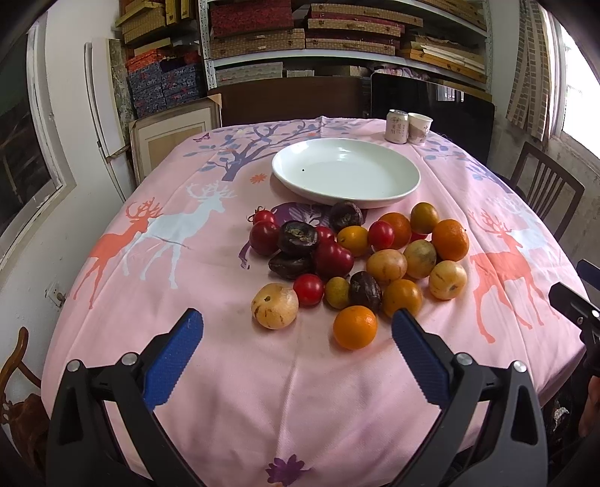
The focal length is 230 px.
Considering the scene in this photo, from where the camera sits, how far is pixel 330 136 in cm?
57.7

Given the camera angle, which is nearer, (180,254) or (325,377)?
(325,377)

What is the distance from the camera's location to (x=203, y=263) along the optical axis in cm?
25.9

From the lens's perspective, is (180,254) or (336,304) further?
(180,254)

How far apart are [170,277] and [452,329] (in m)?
0.31

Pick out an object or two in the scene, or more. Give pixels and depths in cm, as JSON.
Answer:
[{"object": "drink can", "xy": [396, 126], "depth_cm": 51.8}, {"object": "white plate", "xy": [398, 187], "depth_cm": 35.7}, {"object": "yellow fruit", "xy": [275, 305], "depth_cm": 18.5}, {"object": "paper cup", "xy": [420, 128], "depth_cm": 50.6}]

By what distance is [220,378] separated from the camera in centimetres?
15.9

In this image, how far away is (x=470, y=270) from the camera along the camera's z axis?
8.75 inches

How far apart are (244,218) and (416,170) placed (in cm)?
30.1

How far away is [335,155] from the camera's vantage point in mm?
450

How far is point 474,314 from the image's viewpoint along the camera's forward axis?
180 millimetres

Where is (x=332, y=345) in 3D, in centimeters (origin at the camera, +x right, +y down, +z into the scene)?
(3.0, 8.5, 18.3)

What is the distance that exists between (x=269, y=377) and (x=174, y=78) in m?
1.64

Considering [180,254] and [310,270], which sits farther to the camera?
[180,254]

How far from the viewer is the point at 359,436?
0.12 m

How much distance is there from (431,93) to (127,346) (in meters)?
1.62

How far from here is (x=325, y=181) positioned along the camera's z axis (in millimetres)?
378

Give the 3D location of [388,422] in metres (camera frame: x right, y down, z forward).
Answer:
(0.068, 0.129, 0.124)
